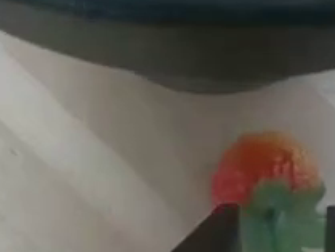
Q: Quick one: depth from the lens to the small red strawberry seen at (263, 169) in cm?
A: The small red strawberry seen at (263, 169) appears at a camera distance of 11.7 centimeters.
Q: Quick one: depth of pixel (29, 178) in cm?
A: Pixel (29, 178) lies at roughly 13.6 centimeters from the camera.
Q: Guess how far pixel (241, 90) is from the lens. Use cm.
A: The distance from the camera to pixel (241, 90) is 13.5 centimeters.
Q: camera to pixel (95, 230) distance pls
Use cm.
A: In this image, the depth of pixel (95, 230) is roughly 13.2 centimeters.
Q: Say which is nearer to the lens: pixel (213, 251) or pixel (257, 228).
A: From the camera's viewpoint, the closer of pixel (213, 251) and pixel (257, 228) is pixel (213, 251).
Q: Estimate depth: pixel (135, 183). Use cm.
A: From the lens, pixel (135, 183) is about 13.3 centimeters away.
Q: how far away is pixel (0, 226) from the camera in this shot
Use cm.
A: Pixel (0, 226) is at a depth of 13.4 centimeters.
